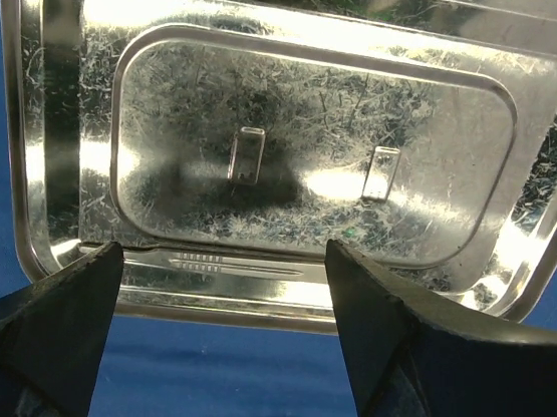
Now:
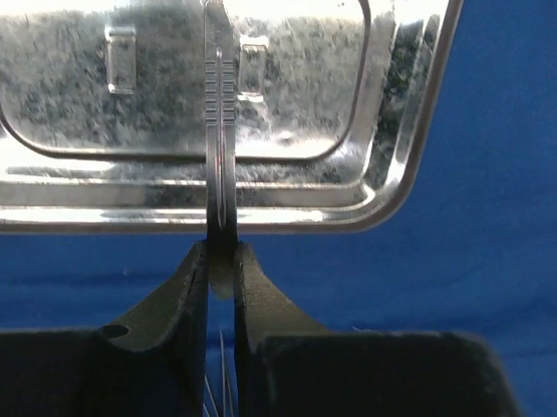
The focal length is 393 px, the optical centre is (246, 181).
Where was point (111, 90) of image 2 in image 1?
[231, 183]
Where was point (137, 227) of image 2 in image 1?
[232, 316]
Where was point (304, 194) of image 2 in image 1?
hidden
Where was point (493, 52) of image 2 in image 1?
out of view
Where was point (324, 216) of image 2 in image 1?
hidden
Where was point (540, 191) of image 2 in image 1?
out of view
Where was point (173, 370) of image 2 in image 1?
on the gripper
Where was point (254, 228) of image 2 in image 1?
hidden
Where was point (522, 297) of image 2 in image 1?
out of view
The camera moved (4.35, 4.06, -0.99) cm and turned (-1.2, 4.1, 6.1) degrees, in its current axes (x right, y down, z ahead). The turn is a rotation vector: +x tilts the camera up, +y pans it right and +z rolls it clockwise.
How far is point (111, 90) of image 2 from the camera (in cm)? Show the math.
Same point in image 1: (231, 183)
Lens distortion: small
With the camera's turn undone = (231, 183) rotated by (1.2, -4.1, -6.1) degrees = (203, 178)
Parallax in x = 203 − 111 = 92 px
Pixels from centre = 203 − 246 = -43 px
Depth = (focal length × move right − pixels from centre × move ahead) ÷ parallax = (393 × 4.35 − (-43) × (-0.99)) ÷ 92 = (1709.55 − 42.57) ÷ 92 = 1666.98 ÷ 92 = 18.1 cm
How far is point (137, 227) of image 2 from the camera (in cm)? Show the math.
Same point in image 1: (232, 316)
Lens distortion: small
With the camera's turn undone = (232, 316) rotated by (1.2, -4.1, -6.1) degrees = (218, 310)
Parallax in y = 310 − 227 = 83 px
Pixels from centre = 310 − 181 = 129 px
Depth = (focal length × move down − pixels from centre × move ahead) ÷ parallax = (393 × 4.06 − 129 × (-0.99)) ÷ 83 = (1595.58 − (-127.71)) ÷ 83 = 1723.29 ÷ 83 = 20.8 cm
